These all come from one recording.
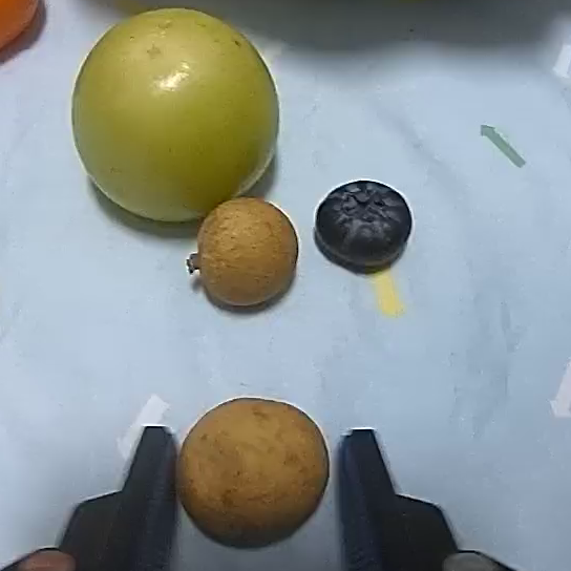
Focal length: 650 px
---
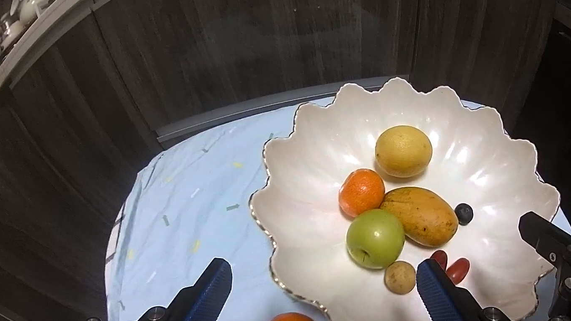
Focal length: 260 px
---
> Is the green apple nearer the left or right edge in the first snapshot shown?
left
